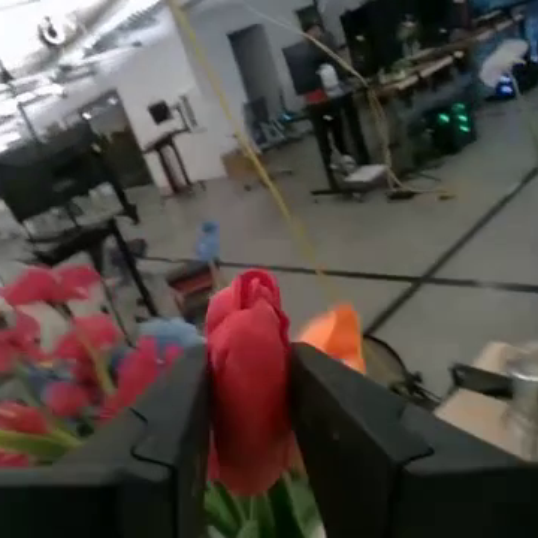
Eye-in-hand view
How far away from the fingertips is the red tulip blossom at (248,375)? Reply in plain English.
Looks like 0.016 m.
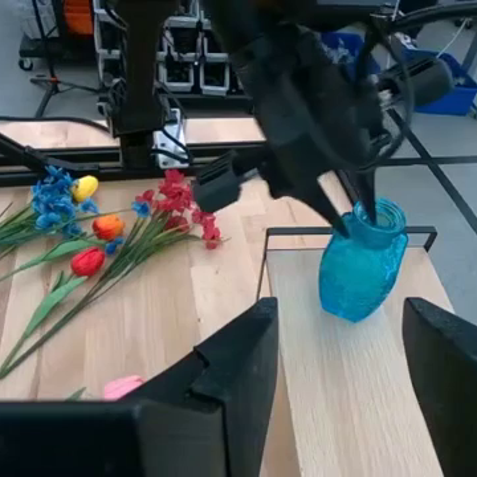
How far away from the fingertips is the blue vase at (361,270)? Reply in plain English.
Looks like 0.268 m.
